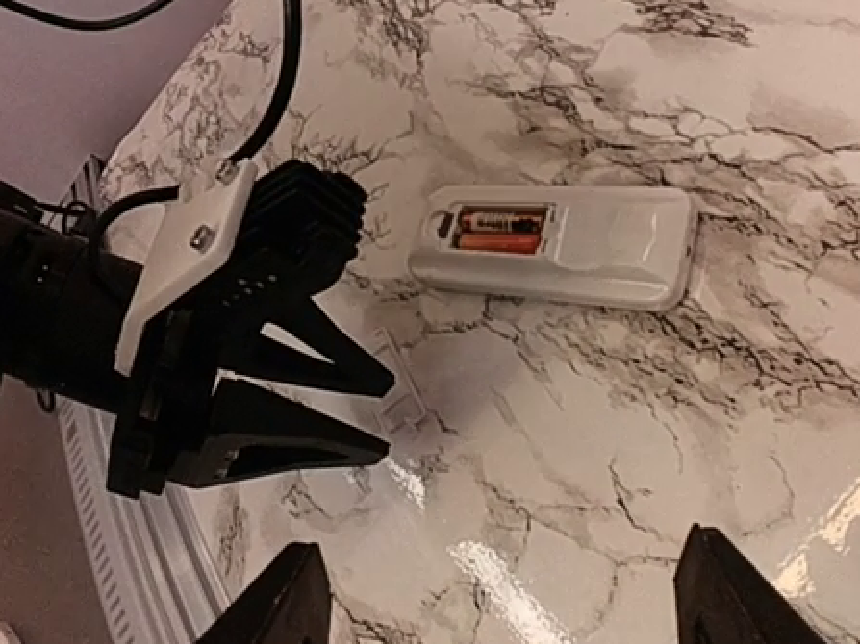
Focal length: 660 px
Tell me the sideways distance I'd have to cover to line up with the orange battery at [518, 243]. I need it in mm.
right: 11 millimetres
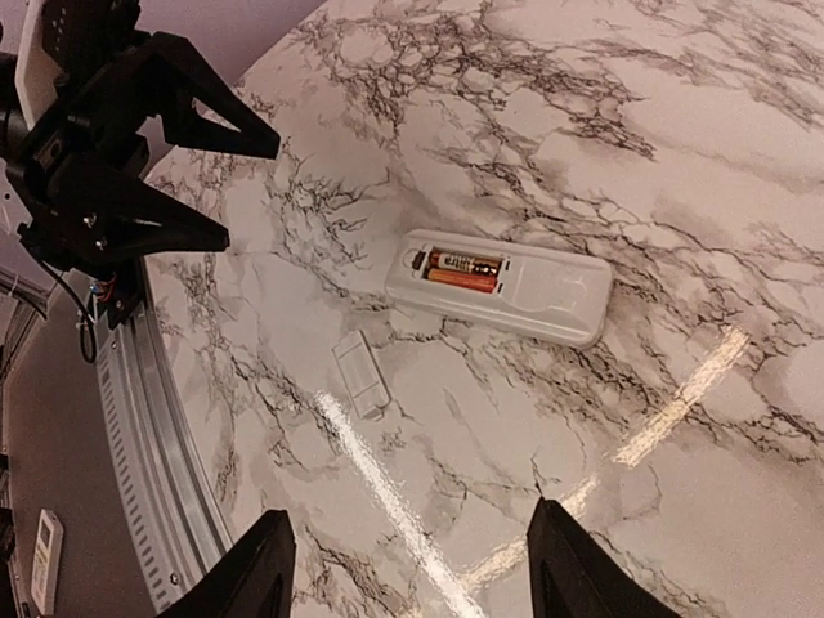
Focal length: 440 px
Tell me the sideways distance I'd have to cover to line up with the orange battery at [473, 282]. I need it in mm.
right: 37 millimetres
